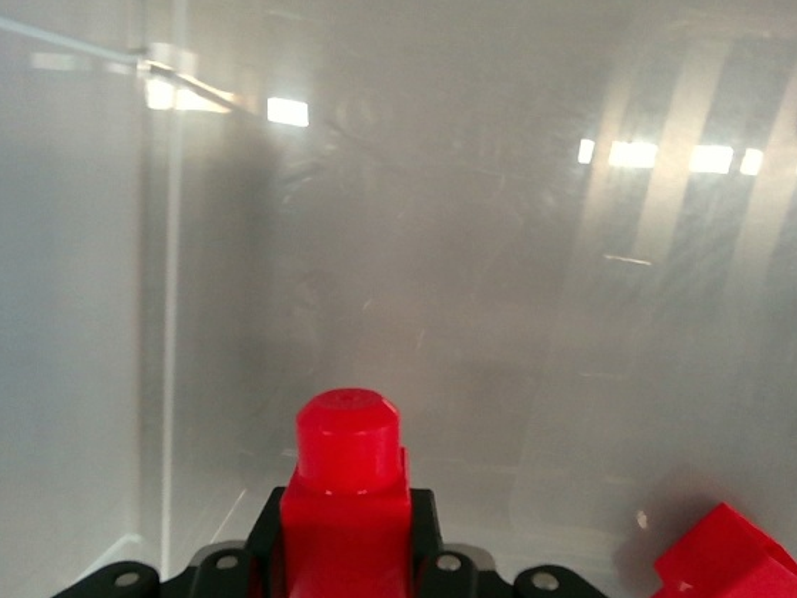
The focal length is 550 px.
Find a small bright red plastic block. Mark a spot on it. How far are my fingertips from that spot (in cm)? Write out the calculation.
Where the fingertips would meet: pixel (351, 542), depth ≈ 16.4 cm
Small bright red plastic block: pixel (345, 504), depth ≈ 13.0 cm
Forward = object depth - fingertip depth = 13.0 - 16.4 = -3.4 cm
Right of the fingertips ≈ 0.1 cm
Down from the fingertips ≈ -2.2 cm
Total distance = √(forward² + right² + down²) = √((-3.4)² + 0.1² + (-2.2)²) = 4.1 cm
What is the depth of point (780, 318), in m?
0.188
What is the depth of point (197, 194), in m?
0.196
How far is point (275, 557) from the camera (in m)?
0.129
